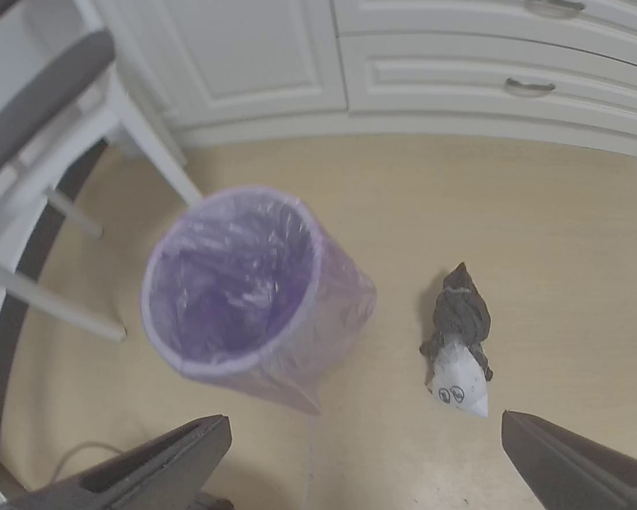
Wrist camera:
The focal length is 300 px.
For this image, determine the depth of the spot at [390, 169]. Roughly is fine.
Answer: about 66 cm
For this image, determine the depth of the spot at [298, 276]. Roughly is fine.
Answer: about 34 cm
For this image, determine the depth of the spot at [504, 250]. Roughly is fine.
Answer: about 50 cm
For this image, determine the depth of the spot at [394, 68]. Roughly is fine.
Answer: about 54 cm
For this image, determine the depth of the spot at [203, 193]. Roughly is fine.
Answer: about 76 cm
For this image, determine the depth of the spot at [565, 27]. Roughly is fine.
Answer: about 35 cm
